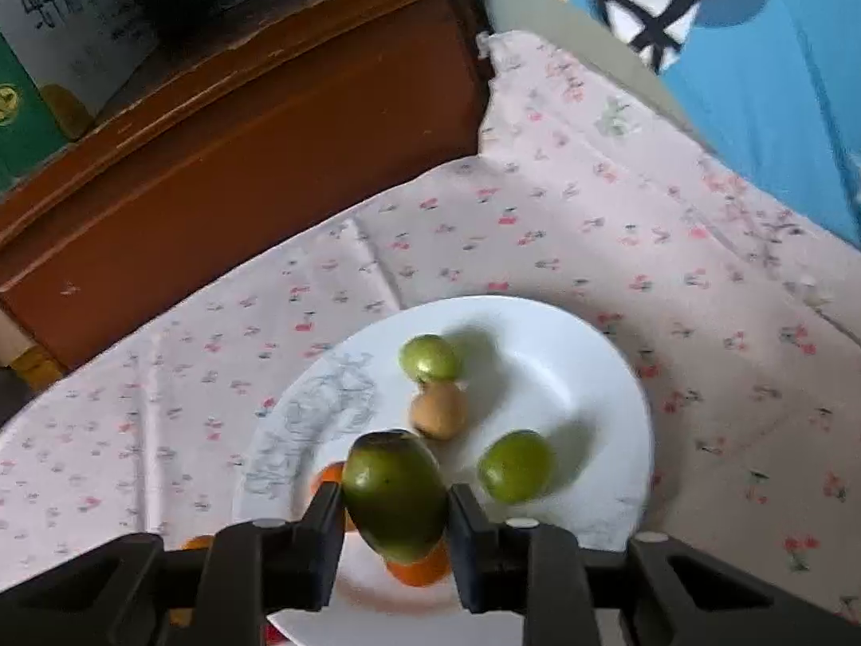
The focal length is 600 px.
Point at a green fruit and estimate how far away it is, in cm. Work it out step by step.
Location: (397, 502)
Opposite edges: (359, 437), (431, 550)
Apparent span = √((431 − 359)² + (550 − 437)²) = 134 px
Physical span ≈ 3.3 cm
Distance = focal length × physical span / apparent span = 600 × 3.3 / 134 = 14.8 cm
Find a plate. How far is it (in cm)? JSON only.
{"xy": [599, 371], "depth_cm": 26.7}
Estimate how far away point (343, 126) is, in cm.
41.8
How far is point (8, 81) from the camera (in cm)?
31.2
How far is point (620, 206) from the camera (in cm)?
32.3
